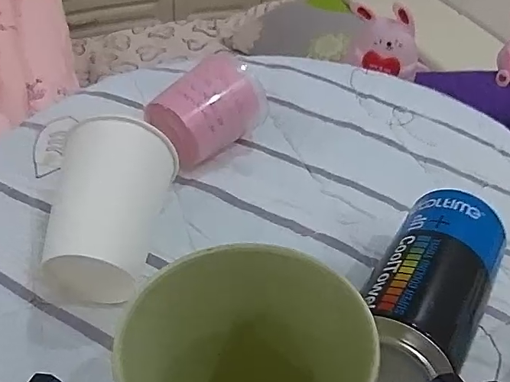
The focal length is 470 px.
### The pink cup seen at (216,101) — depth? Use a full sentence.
The depth at the pink cup seen at (216,101) is 309 millimetres.

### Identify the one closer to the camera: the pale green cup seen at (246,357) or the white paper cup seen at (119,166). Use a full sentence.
When the pale green cup seen at (246,357) and the white paper cup seen at (119,166) are compared by distance to the camera, the closer is the pale green cup.

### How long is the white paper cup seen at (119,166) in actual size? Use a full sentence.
The true length of the white paper cup seen at (119,166), not its pixel size, is 103 millimetres.

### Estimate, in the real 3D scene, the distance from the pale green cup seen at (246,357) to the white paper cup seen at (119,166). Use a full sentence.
The Euclidean distance from the pale green cup seen at (246,357) to the white paper cup seen at (119,166) measures 121 millimetres.

